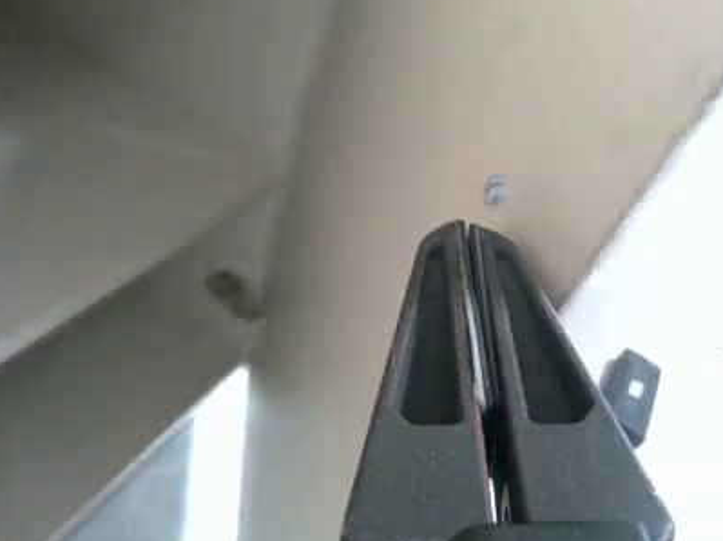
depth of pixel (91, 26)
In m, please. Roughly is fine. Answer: Around 0.52 m.
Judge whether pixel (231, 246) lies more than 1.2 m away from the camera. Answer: No.
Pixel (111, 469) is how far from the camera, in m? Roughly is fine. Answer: Around 0.57 m.
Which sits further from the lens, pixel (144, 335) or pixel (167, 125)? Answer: Pixel (144, 335).
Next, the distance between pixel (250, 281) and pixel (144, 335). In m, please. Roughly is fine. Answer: Around 0.15 m.
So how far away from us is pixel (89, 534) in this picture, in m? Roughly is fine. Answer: Around 0.65 m.
